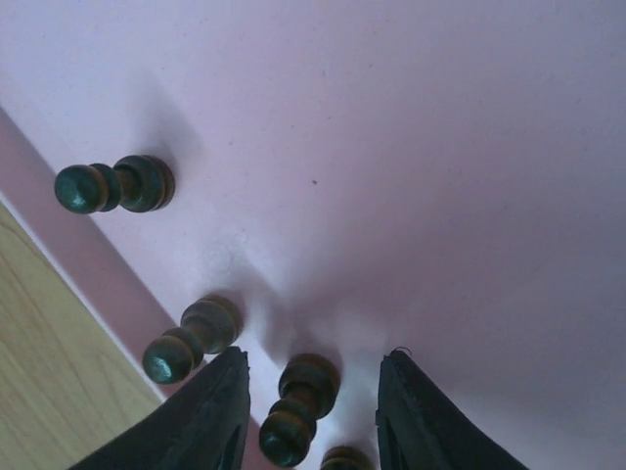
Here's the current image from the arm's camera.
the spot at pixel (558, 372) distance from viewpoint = 8.7 centimeters.
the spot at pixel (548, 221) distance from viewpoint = 8.2 centimeters.
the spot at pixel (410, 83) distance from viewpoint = 8.4 centimeters.
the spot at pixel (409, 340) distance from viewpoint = 9.5 centimeters.
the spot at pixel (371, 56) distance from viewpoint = 8.5 centimeters.
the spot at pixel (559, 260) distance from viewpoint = 8.3 centimeters.
